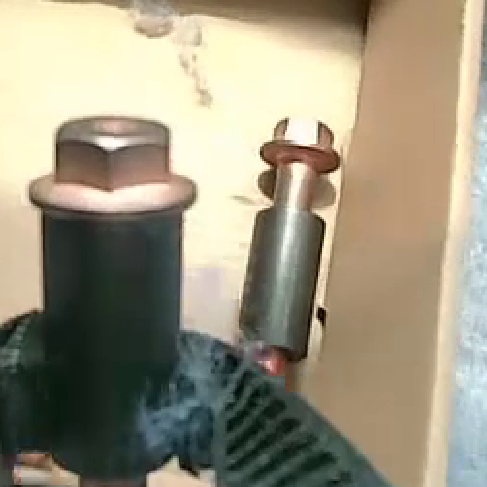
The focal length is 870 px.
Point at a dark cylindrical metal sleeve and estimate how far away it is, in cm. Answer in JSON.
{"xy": [286, 247], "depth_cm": 21.1}
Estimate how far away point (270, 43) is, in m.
0.251
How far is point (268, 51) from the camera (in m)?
0.250
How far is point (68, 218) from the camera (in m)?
0.103
